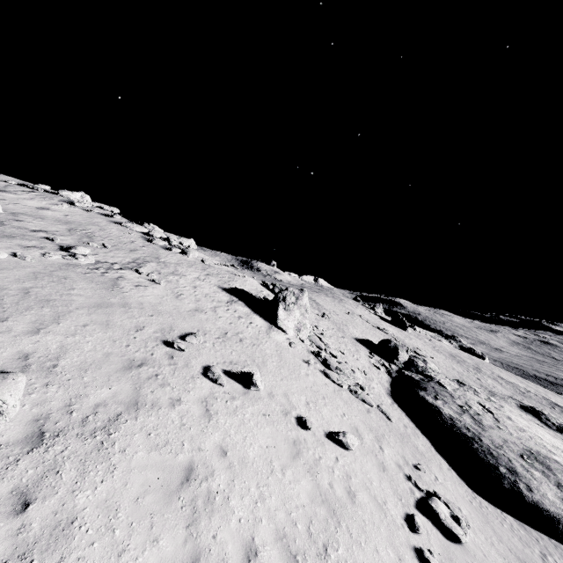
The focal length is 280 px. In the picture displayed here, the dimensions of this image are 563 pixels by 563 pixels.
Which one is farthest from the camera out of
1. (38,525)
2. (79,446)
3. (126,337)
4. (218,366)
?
(218,366)

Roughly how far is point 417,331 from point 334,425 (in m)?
70.5

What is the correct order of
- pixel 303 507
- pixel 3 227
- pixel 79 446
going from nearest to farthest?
pixel 79 446
pixel 303 507
pixel 3 227

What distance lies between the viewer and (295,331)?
19.5 m

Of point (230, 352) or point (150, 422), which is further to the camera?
point (230, 352)

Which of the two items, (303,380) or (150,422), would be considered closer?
(150,422)

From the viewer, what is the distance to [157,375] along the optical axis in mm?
9297

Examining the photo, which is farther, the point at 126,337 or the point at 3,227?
the point at 3,227

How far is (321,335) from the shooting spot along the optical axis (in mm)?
22094

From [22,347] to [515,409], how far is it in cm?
3767

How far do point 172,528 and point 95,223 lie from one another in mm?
22355

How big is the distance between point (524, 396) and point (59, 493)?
172 feet

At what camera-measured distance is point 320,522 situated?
712 cm

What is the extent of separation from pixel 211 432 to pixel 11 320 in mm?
7143

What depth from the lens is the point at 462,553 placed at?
8.62m

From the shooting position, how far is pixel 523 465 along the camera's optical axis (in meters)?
14.7

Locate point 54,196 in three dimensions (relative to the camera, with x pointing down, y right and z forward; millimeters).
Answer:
(-7077, -18885, 23469)

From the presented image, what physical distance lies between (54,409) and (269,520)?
5642 mm

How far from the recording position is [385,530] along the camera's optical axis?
7.94 meters

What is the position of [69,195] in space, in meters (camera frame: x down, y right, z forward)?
(-7.51, -18.61, 24.66)

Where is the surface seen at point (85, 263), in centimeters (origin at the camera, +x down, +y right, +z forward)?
(-97, -1054, 1516)

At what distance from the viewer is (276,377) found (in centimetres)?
1302

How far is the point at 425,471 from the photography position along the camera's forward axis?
39.7 feet
